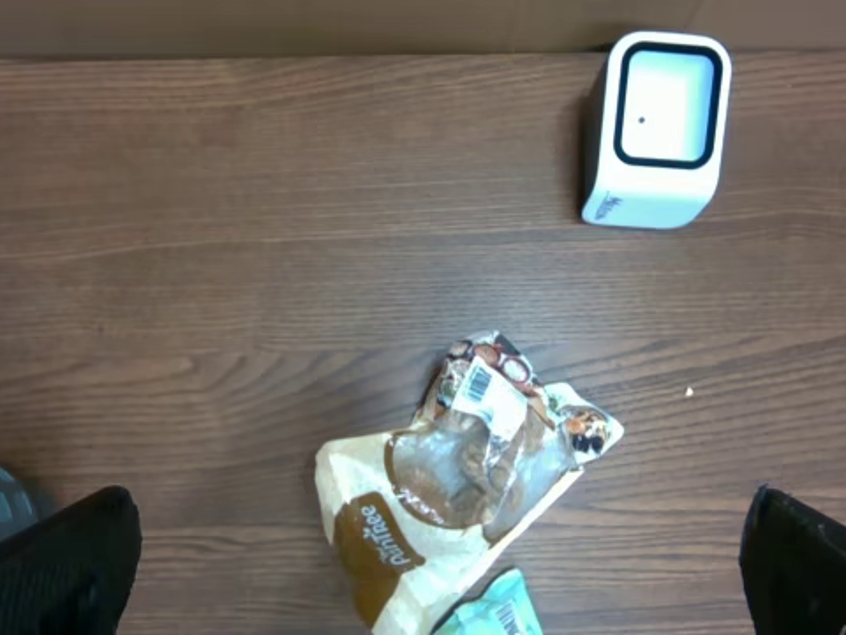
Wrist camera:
> Work out how far the white label near x=487, y=397 is from the camera's viewpoint. (in centimeters) Leave out the unit.
38.3
> How long would a straight line from the white label near x=487, y=397 to the pale green packet near x=506, y=591 be, in centimeters? Leave out the unit.
13.5
> What's the overall length of the white label near x=487, y=397, in centimeters? Leave out the unit.
4.9
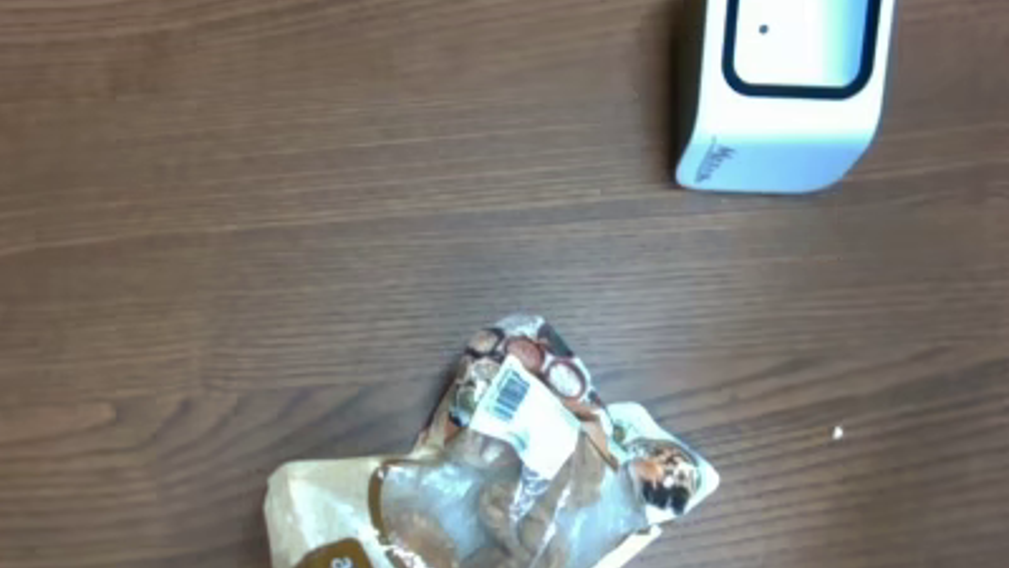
> Work out how far the white label is from the camera's viewpoint. (in centimeters) Leave out the unit.
37.8
